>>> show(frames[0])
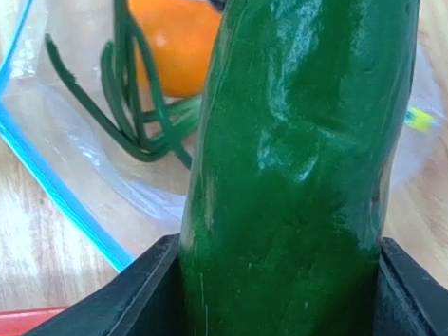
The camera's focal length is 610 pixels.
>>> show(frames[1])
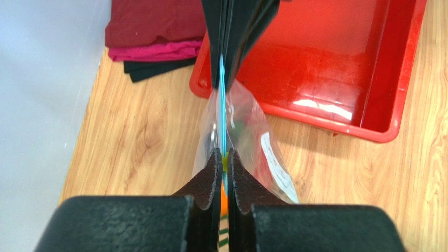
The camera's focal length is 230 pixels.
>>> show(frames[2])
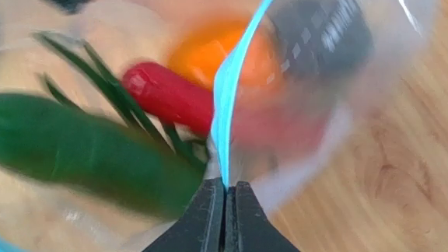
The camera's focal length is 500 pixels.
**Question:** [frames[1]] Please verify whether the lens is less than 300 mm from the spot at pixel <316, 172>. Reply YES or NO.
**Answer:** NO

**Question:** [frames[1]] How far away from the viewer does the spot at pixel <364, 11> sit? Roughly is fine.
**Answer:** 401 mm

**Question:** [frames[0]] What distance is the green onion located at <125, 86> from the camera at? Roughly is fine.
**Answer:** 436 mm

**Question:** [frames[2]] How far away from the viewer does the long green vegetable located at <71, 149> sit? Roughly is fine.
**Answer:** 190 mm

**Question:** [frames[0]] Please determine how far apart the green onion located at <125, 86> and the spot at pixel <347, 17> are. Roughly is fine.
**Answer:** 352 mm

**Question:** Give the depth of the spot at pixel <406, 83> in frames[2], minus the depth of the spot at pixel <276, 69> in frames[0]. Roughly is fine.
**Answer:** 352 mm

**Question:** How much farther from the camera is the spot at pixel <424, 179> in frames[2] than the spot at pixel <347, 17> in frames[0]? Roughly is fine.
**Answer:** 318 mm

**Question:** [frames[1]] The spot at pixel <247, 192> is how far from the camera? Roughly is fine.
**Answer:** 82 mm

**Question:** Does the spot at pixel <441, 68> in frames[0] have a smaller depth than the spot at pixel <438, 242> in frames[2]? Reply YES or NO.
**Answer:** NO

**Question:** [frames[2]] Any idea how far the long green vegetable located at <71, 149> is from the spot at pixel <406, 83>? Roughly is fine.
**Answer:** 347 mm

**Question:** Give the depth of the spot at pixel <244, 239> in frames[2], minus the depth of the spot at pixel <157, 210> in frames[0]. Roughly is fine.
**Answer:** -334 mm

